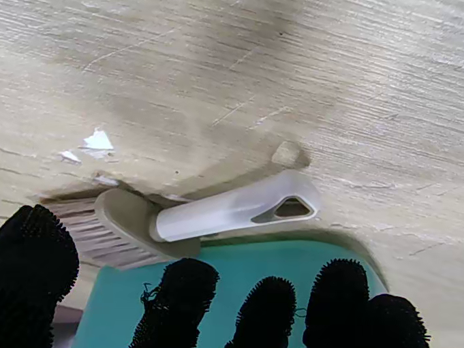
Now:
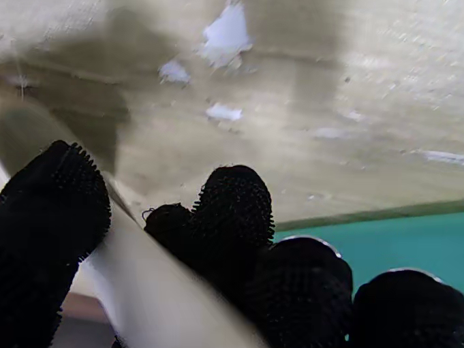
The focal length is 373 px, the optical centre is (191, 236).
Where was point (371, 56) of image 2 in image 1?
[186, 162]
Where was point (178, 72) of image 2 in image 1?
[73, 157]
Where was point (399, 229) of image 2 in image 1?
[237, 255]
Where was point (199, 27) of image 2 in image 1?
[81, 137]
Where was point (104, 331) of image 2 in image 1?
hidden
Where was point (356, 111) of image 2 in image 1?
[188, 187]
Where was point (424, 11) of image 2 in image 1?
[204, 147]
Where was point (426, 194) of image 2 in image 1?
[249, 234]
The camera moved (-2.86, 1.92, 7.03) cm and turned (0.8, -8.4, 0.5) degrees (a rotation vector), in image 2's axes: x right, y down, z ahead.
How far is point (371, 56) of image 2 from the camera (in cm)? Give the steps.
In image 1: (186, 162)
Lens distortion: small
Corrected for the turn = (186, 162) rotated by (-0.8, 8.4, -0.5) degrees = (240, 167)
Parallax in x = 240 − 371 = -131 px
Pixels from centre = 240 − 191 = 49 px
Depth = (focal length × move right − pixels from centre × move ahead) ÷ parallax = (373 × (-2.86) − 49 × 7.03) ÷ (-131) = (-1066.78 − 344.47) ÷ (-131) = -1411.25 ÷ (-131) = 10.8 cm
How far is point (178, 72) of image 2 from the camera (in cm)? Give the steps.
In image 1: (73, 157)
Lens distortion: small
Corrected for the turn = (73, 157) rotated by (-0.8, 8.4, -0.5) degrees = (130, 166)
Parallax in y = 166 − 72 = 94 px
Pixels from centre = 166 − 236 = -70 px
Depth = (focal length × move down − pixels from centre × move ahead) ÷ parallax = (373 × 1.92 − (-70) × 7.03) ÷ 94 = (716.16 − (-492.1)) ÷ 94 = 1208.26 ÷ 94 = 12.9 cm
